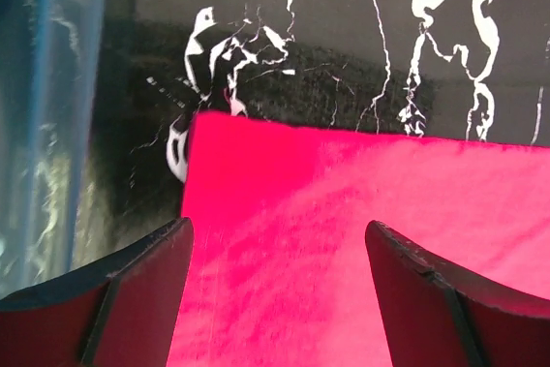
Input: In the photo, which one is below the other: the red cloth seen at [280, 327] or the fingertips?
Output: the red cloth seen at [280, 327]
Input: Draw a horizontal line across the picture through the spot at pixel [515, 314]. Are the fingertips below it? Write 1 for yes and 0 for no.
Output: 0
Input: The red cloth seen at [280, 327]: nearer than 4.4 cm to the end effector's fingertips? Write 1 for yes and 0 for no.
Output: 0
